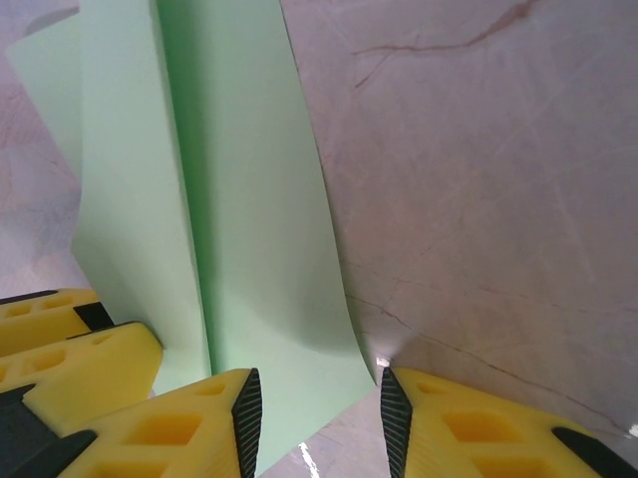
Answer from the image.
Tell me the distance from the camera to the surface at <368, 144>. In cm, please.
About 6.9 centimetres.

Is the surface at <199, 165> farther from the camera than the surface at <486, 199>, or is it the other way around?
The surface at <199, 165>.

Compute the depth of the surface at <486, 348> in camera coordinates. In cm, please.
About 7.4 centimetres.

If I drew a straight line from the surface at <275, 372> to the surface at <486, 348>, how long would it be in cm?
About 6.7 centimetres.

